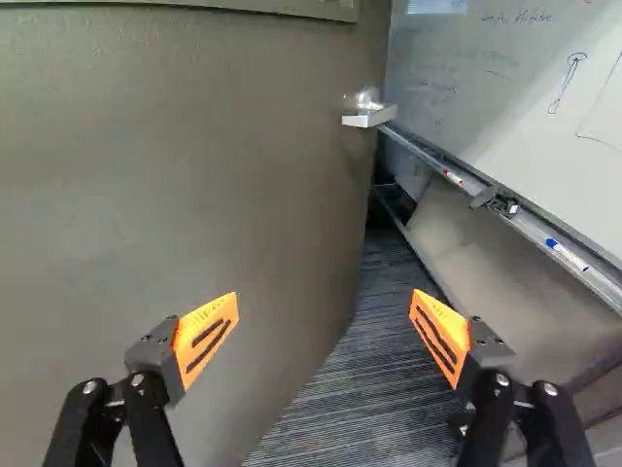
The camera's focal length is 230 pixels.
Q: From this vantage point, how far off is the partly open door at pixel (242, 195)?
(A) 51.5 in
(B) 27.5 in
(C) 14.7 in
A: C
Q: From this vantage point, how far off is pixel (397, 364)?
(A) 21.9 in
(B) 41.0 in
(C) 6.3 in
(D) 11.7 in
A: B
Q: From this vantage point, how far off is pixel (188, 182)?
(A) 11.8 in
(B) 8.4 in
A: A
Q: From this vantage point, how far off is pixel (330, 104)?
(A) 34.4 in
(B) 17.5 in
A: B
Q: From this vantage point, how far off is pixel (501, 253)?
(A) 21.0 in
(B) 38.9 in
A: B
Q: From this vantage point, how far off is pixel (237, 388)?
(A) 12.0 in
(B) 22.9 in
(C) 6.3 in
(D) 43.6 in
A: B
